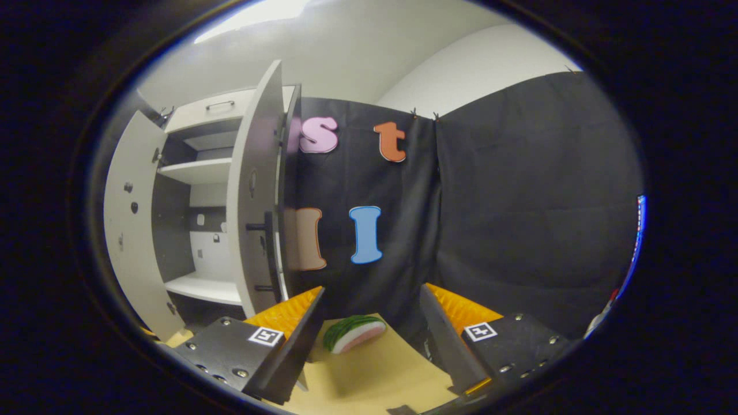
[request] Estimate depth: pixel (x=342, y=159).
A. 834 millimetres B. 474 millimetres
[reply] A
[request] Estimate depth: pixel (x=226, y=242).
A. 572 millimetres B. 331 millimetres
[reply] A
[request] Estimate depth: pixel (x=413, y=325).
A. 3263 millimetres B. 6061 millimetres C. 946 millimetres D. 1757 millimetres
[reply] C
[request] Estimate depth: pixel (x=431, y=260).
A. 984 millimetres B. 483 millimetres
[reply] A
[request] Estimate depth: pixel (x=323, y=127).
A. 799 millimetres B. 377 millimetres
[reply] A
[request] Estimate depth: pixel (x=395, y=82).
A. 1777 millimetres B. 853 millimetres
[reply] A
